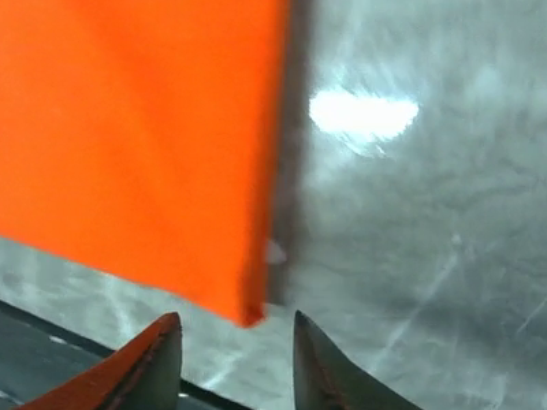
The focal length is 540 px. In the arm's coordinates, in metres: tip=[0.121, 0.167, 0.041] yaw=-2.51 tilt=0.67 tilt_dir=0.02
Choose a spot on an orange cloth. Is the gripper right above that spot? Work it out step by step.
Orange cloth: at (69, 92)
Where the gripper would land: (295, 274)
Offset right in the picture: about -0.083 m
Offset up in the picture: about 0.051 m
Picture right, in the arm's axes = (cos(yaw), sin(yaw)) = (cos(-2.51), sin(-2.51)) = (-0.807, -0.590)
Picture up, in the arm's axes = (-sin(yaw), cos(yaw)) = (0.590, -0.807)
Move = offset right * picture right + offset up * picture up = -0.083 * (-0.807, -0.590) + 0.051 * (0.590, -0.807) = (0.097, 0.008) m
Goal = tip + move = (0.121, 0.167) + (0.097, 0.008) = (0.218, 0.175) m
Length of the move = sqrt(0.097^2 + 0.008^2) = 0.097 m
Lined up (within 0.02 m)? 0.097 >= 0.02, so no
